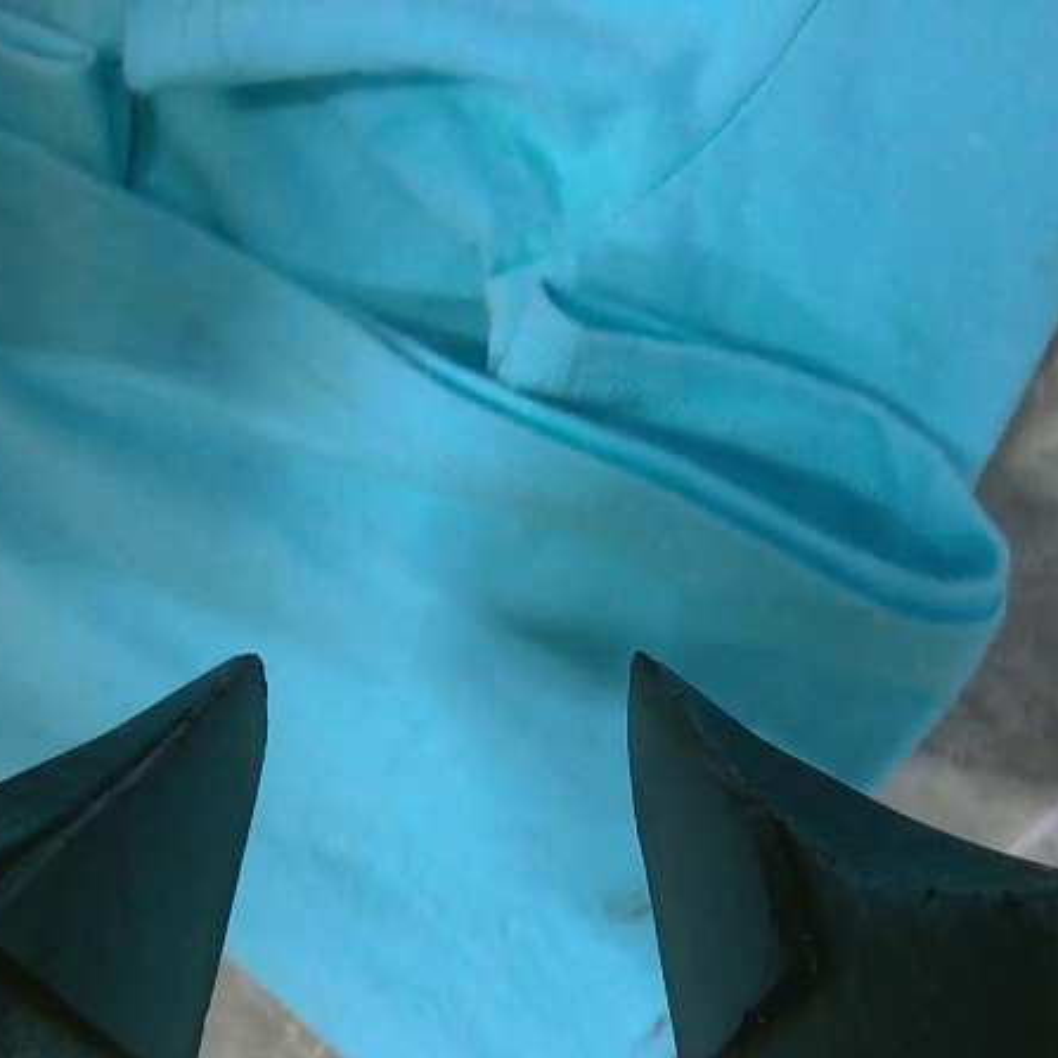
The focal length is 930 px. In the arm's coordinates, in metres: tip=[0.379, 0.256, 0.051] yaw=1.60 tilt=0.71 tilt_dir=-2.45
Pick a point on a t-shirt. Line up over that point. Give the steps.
T-shirt: pixel (443, 356)
Where the gripper would land: (514, 623)
Error right in the image ≈ -0.013 m
Error up in the image ≈ 0.047 m
Image right, in the arm's axes = (cos(yaw), sin(yaw)) = (cos(1.60), sin(1.60)) = (-0.029, 1.000)
Image up, in the arm's axes = (-sin(yaw), cos(yaw)) = (-1.000, -0.029)
Move = error right · image right + error up · image up = -0.013 · (-0.029, 1.000) + 0.047 · (-1.000, -0.029) = (-0.047, -0.014) m
Goal = tip + move = (0.379, 0.256) + (-0.047, -0.014) = (0.332, 0.242) m
Distance to move = √((-0.047)² + (-0.014)²) = 0.049 m
Lined up to begin with (within 0.02 m)? 0.049 ≥ 0.02, so no
